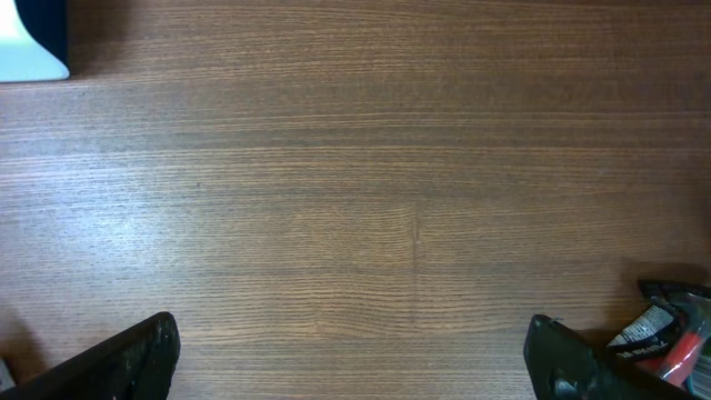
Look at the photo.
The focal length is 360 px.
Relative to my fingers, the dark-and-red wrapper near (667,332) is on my right.
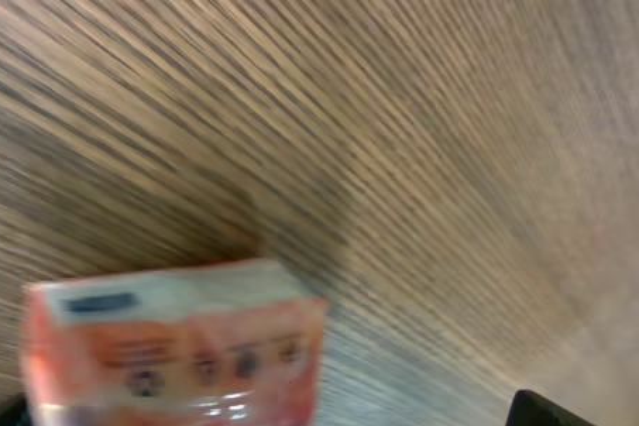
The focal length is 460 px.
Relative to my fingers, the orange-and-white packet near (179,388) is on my left.
